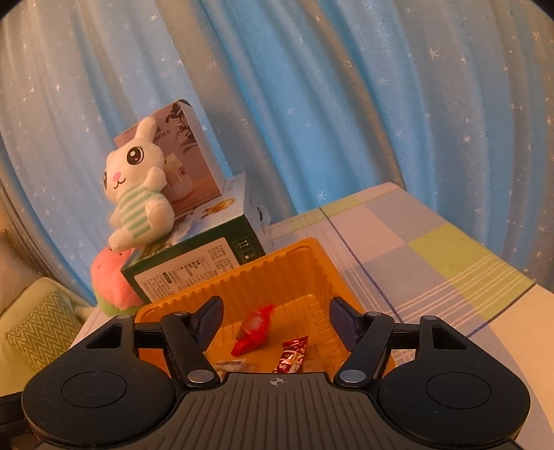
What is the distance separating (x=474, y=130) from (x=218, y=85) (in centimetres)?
57.4

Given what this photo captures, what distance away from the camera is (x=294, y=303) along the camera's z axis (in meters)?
0.332

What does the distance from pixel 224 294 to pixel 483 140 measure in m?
0.634

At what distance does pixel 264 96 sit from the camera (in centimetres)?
51.2

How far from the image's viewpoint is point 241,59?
453mm

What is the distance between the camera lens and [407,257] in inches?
12.54

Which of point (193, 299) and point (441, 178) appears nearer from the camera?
point (193, 299)

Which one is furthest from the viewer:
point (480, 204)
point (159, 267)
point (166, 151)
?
point (480, 204)

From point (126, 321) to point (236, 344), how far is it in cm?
22.5

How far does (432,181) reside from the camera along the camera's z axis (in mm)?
591

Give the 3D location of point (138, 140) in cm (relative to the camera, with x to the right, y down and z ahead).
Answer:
(-20.9, -15.0, 33.0)

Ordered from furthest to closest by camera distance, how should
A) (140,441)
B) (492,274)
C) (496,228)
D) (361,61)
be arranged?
(496,228) > (361,61) > (492,274) > (140,441)

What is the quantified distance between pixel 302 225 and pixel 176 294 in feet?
0.918

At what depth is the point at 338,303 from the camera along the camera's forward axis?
0.381ft

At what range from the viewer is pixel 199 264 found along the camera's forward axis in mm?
330

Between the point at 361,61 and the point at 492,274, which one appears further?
the point at 361,61

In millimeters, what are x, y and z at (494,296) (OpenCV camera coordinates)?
(238, 62, 203)

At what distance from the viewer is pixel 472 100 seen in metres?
0.388

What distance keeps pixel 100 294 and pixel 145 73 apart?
0.549 metres

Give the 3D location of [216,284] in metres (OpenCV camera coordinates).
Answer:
(-0.078, 0.058, 0.325)

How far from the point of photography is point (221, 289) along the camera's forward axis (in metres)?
0.326

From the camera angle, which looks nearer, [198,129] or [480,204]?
[198,129]

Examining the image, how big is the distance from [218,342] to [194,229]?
15.4 cm
